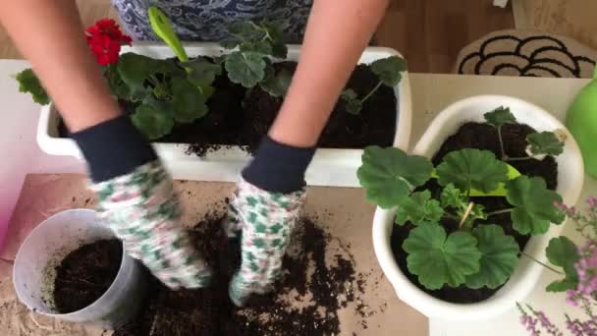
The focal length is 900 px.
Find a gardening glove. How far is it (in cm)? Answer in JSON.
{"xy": [139, 202], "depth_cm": 101.7}
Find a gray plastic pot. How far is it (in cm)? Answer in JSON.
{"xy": [53, 253], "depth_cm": 115.0}
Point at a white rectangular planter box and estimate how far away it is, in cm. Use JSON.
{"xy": [238, 158], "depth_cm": 120.0}
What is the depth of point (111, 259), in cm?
115.5
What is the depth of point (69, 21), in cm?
102.0
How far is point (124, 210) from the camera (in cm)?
102.0
